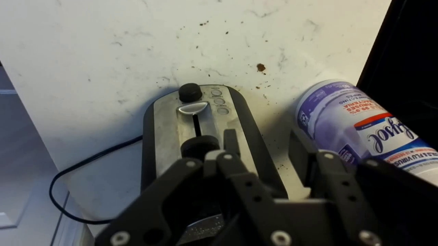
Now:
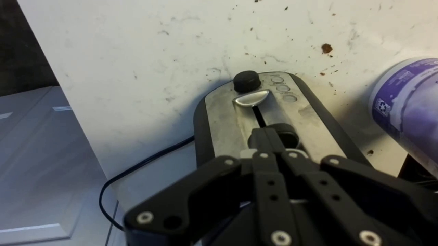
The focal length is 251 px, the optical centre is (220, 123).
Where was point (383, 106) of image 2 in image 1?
[304, 117]
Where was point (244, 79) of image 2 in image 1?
[187, 91]
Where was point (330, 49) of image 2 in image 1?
[264, 68]
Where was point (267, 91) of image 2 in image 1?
[206, 102]
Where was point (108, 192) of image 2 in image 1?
[59, 183]
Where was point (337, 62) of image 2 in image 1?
[269, 78]
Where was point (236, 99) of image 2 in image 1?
[180, 108]
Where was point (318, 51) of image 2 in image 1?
[254, 69]
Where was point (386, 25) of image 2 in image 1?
[308, 52]
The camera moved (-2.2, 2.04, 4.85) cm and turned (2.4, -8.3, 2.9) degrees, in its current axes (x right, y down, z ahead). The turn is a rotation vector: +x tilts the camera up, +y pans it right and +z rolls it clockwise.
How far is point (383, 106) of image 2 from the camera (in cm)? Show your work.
Same point in image 1: (304, 117)
Lens distortion: small
With the camera's turn undone = (304, 117) rotated by (-2.4, 8.3, -2.9) degrees = (347, 122)
Disparity in x = 347 - 383 = -36 px
Pixels from centre = 347 - 220 = 127 px
Depth = (focal length * move right - pixels from centre * move ahead) / disparity = (251 * (-2.2) - 127 * 4.85) / (-36) = (-552.2 - 615.95) / (-36) = -1168.15 / (-36) = 32.4 cm
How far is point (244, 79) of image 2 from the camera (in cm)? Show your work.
Same point in image 1: (187, 91)
Lens distortion: small
With the camera's turn undone = (187, 91) rotated by (-2.4, 8.3, -2.9) degrees = (222, 103)
Disparity in y = 103 - 79 = 24 px
Pixels from centre = 103 - 123 = -20 px
Depth = (focal length * move down - pixels from centre * move ahead) / disparity = (251 * 2.04 - (-20) * 4.85) / 24 = (512.04 - (-97)) / 24 = 609.04 / 24 = 25.4 cm
